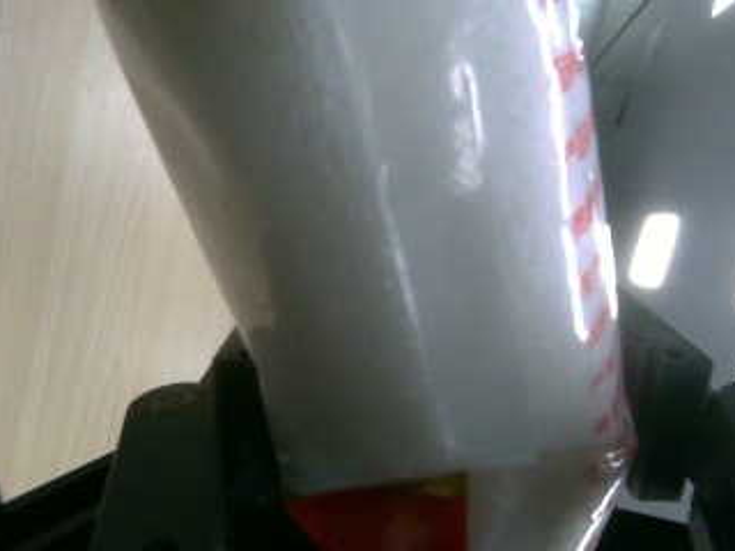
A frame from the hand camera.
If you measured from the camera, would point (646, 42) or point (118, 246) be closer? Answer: That's point (118, 246).
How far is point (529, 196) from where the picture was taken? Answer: Roughly 0.061 m from the viewpoint.
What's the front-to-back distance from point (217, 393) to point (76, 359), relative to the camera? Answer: About 0.122 m further away.
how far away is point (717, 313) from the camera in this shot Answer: I'd say 2.503 m.
